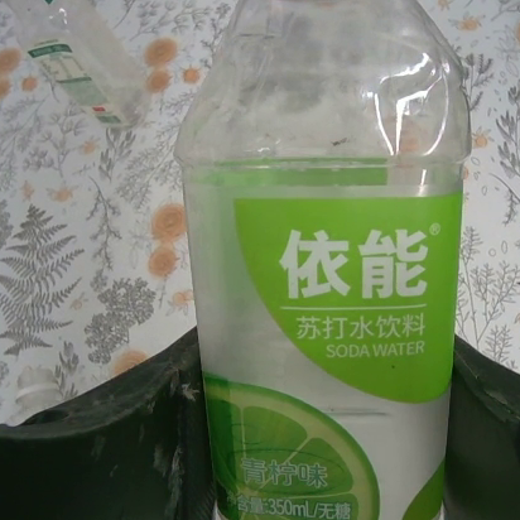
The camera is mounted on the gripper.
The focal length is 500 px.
**Question:** Taking error as where the robot ended minus where it should be, in image x increasing rightward: if it should be at the green lime label seen at (354, 275) but ended at the green-and-white label seen at (56, 57), is the error positive or negative?
**Answer:** negative

**Question:** Which is nearer to bumping into the bottom border of the picture: the green-and-white label seen at (56, 57) or the green lime label seen at (354, 275)?
**Answer:** the green lime label

**Question:** Assuming the green-and-white label seen at (56, 57) and the green lime label seen at (354, 275) were identical in real size, which would cover more pixels, the green-and-white label seen at (56, 57) or the green lime label seen at (354, 275)?
**Answer:** the green lime label

**Question:** Right or left: which direction should I push the green-and-white label seen at (56, 57) to close its gap with the photo's centre line?
**Answer:** right

